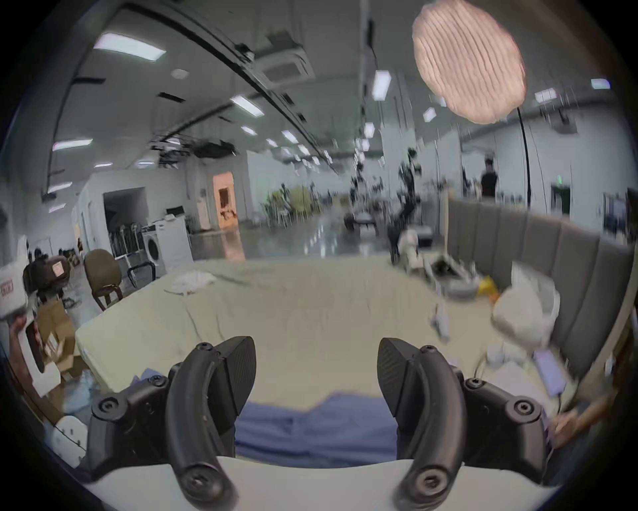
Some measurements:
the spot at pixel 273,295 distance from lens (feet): 2.5
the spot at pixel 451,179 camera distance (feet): 7.5
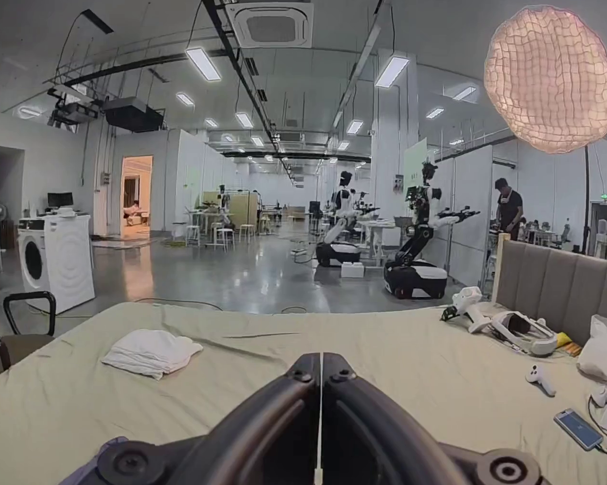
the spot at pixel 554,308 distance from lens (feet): 2.6
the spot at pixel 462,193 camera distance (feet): 10.2
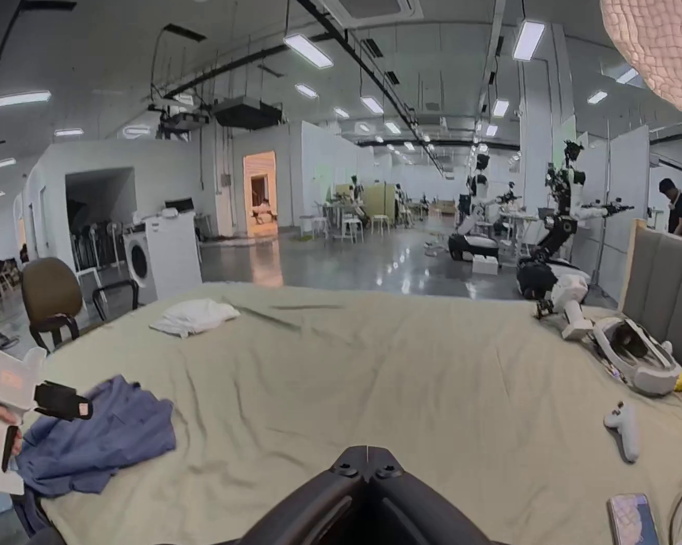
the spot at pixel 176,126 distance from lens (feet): 21.1
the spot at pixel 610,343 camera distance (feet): 1.7
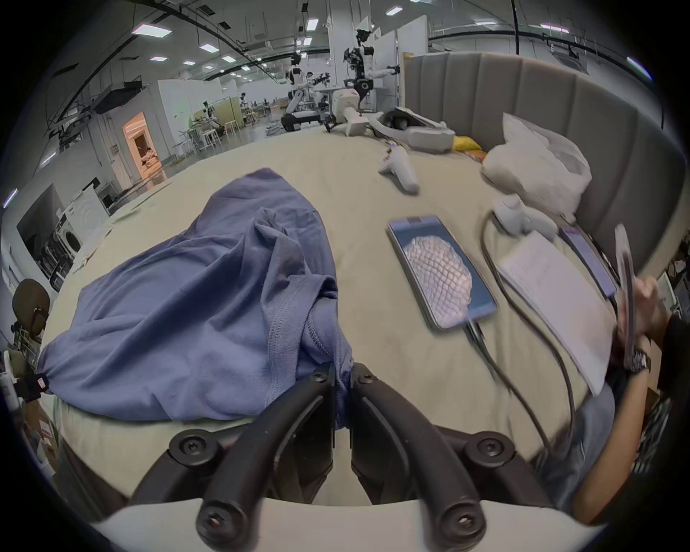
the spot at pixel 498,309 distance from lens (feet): 0.5
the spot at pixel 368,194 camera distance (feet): 1.0
